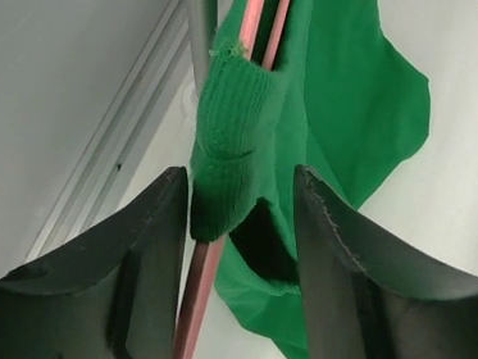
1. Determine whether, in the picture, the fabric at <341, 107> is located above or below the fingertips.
above
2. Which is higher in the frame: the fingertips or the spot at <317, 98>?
the spot at <317, 98>
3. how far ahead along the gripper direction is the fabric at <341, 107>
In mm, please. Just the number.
255
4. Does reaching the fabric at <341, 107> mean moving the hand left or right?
right
